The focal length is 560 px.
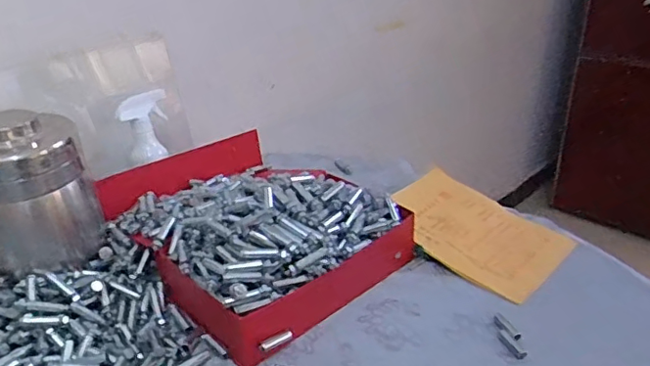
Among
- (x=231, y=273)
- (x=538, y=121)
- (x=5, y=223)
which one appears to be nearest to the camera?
(x=231, y=273)

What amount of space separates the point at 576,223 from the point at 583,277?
1.950m

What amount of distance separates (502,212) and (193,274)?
19.22 inches

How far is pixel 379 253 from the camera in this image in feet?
2.511

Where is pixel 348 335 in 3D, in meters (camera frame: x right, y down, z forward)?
(0.028, 0.184, 0.674)

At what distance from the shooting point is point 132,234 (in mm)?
760

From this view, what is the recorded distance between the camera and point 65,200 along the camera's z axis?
71.3 cm

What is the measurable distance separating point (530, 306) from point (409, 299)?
149mm

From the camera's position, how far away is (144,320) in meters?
0.686

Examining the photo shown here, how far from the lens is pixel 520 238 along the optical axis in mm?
840

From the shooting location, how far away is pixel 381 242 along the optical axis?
766 mm

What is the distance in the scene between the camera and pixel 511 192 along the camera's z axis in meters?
2.710

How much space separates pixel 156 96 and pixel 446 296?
0.540 m

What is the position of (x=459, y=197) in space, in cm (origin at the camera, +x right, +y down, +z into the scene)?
(21.8, 2.3, 90.6)

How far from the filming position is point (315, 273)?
65.0 cm

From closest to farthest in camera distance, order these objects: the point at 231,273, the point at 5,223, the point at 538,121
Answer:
the point at 231,273
the point at 5,223
the point at 538,121

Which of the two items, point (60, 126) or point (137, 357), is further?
point (60, 126)

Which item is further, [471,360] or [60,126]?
[60,126]

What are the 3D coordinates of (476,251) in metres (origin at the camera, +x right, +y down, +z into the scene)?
(0.216, 0.099, 0.797)

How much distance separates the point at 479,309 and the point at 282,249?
26.9 cm

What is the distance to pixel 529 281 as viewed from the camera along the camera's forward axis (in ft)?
2.498

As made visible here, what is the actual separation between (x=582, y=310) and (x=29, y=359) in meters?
0.648

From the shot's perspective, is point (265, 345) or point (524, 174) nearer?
point (265, 345)
